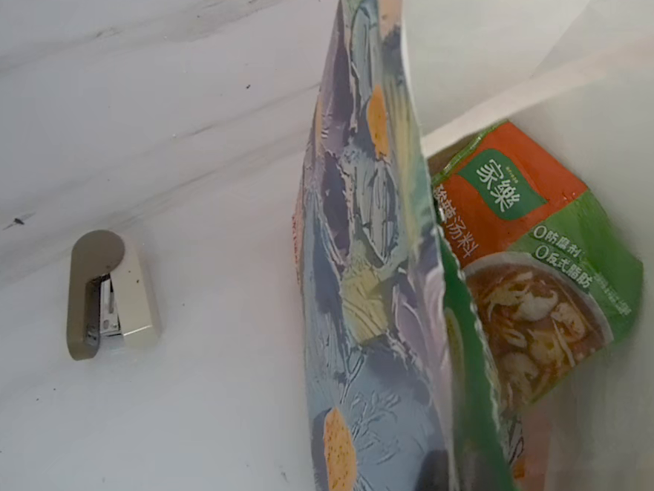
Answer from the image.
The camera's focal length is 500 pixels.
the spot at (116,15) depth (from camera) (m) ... 0.419
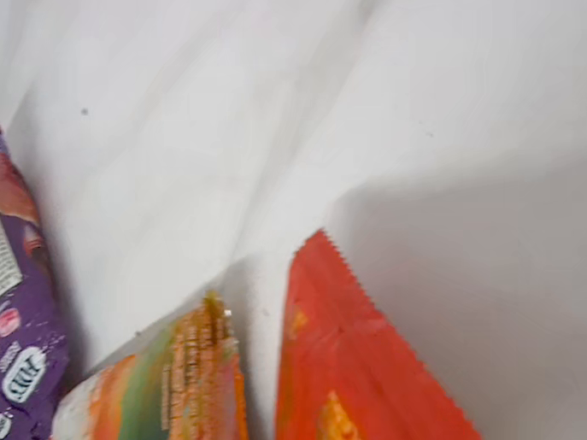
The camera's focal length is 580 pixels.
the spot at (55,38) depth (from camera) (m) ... 0.333
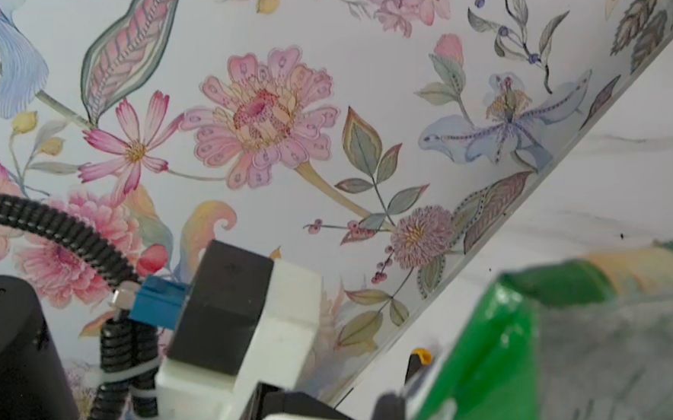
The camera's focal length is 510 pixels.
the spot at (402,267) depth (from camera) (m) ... 0.678
